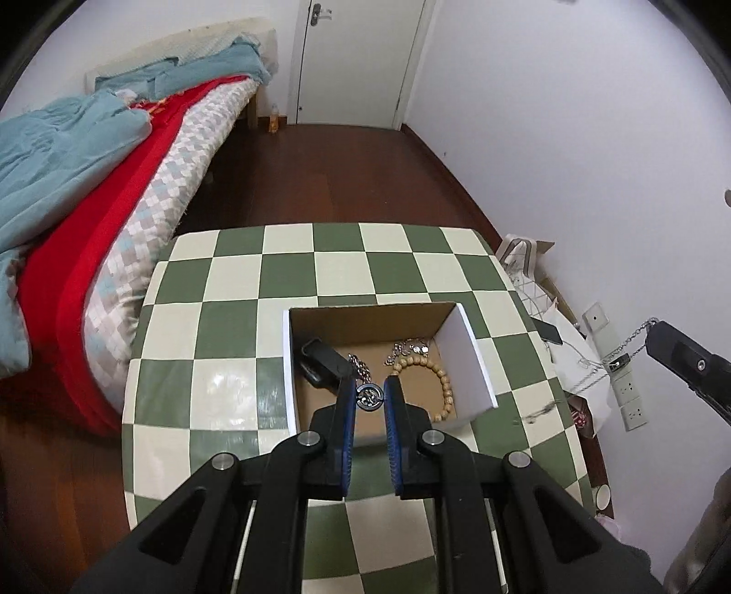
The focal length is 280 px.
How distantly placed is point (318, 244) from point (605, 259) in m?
0.881

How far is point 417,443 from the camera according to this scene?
7.6 cm

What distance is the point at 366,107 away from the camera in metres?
1.825

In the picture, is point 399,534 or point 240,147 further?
point 240,147

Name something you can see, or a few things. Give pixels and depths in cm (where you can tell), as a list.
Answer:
- silver chain (633, 341)
- open cardboard box (475, 361): 25.7 cm
- green-and-white chequered table (229, 329): 30.1 cm
- round silver pendant (369, 396)
- bed (137, 220): 35.8 cm
- shut white door (357, 60)

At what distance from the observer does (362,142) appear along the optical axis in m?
1.738

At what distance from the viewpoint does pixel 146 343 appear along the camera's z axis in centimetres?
26.4

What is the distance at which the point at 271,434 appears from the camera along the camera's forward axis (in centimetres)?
24.6

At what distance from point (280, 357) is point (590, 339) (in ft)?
3.153

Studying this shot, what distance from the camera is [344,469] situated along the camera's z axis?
7.1cm

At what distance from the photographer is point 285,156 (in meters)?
1.450

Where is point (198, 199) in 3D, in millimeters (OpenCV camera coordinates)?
(-825, -537, 1107)

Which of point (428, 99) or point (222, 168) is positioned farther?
point (428, 99)

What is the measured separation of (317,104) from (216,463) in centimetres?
235.3

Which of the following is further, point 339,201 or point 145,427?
point 339,201

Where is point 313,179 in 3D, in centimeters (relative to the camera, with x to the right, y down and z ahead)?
(-28.6, -67.9, 133.0)

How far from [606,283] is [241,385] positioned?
1.002m

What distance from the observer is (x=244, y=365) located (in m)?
0.282
